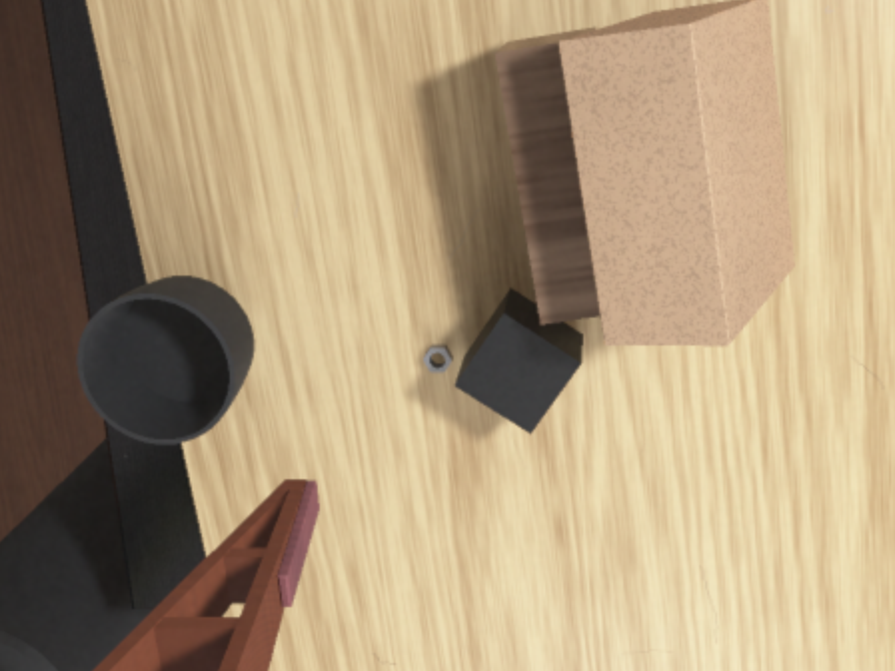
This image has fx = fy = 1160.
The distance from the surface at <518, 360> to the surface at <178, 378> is 13.9 cm.
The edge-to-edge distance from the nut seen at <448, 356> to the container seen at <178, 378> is 6.5 cm.
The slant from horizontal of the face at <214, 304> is 86 degrees.
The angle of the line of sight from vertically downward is 20 degrees.
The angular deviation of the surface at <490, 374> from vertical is 90 degrees.
